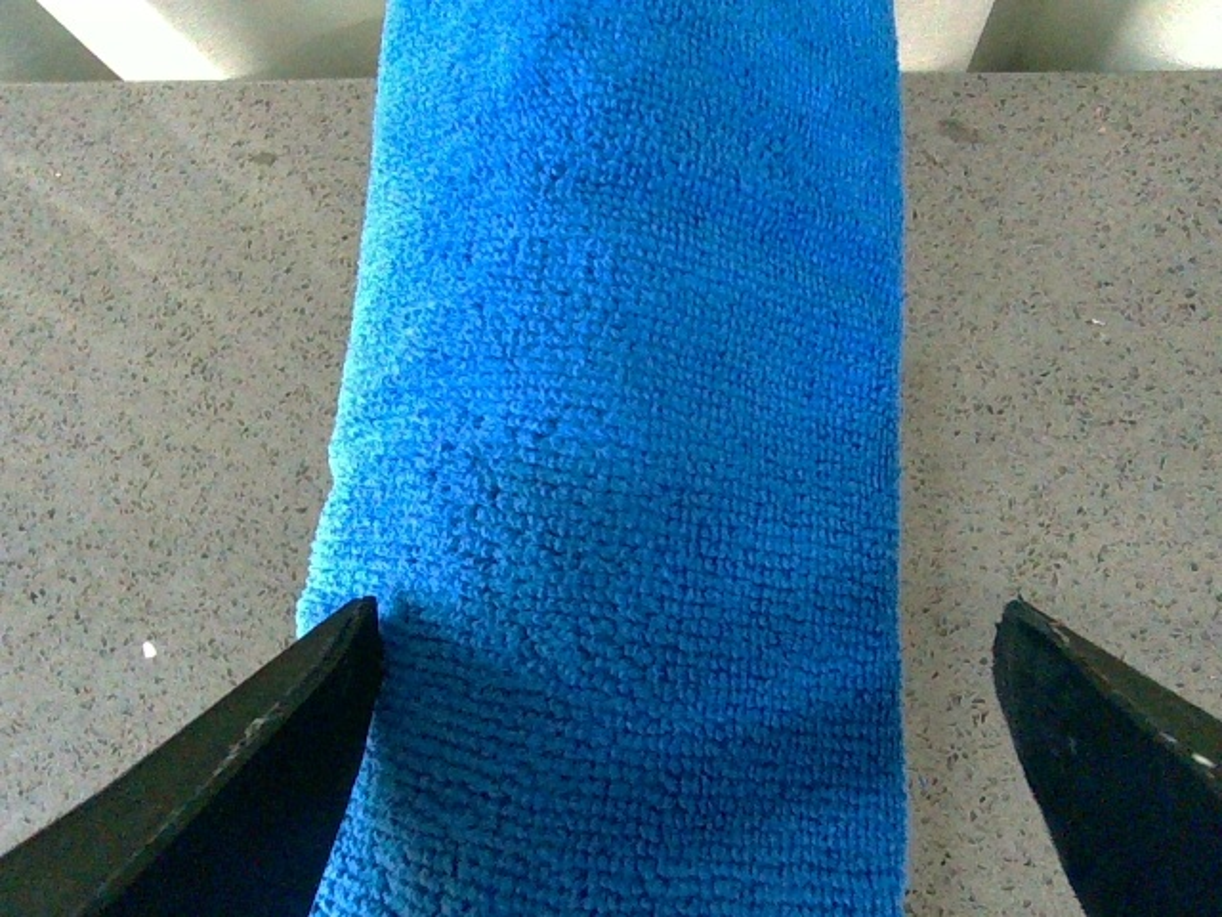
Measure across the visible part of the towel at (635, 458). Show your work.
Real size: about 8.4 cm
Edges: (331, 458), (898, 458)
Size in the image = 898 - 331 = 567 px
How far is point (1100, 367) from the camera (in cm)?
25.4
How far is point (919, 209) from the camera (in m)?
0.281
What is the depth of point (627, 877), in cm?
8.8
